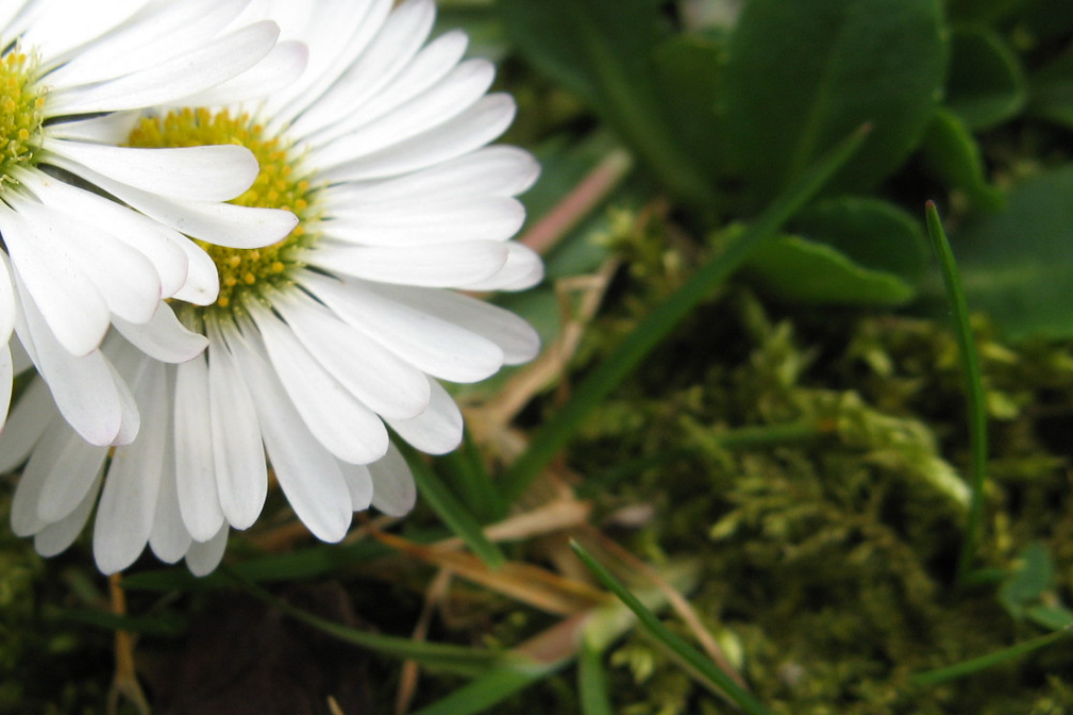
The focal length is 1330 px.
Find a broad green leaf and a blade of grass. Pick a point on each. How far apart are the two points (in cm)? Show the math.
Broad green leaf: pixel (593, 27), depth ≈ 7.2 cm
Blade of grass: pixel (970, 388), depth ≈ 5.5 cm
Difference in the image plane ≈ 2.2 cm
Depth difference = 7.2 - 5.5 = 1.7 cm
Distance = √(difference in the image plane² + depth difference²) = √(2.2² + 1.7²) = 2.8 cm
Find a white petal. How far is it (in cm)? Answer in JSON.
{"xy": [172, 76], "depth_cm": 5.0}
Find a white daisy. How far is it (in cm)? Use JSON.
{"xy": [312, 293], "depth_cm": 5.4}
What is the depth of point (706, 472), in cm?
6.6
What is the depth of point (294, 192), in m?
0.056
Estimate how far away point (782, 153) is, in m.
0.070
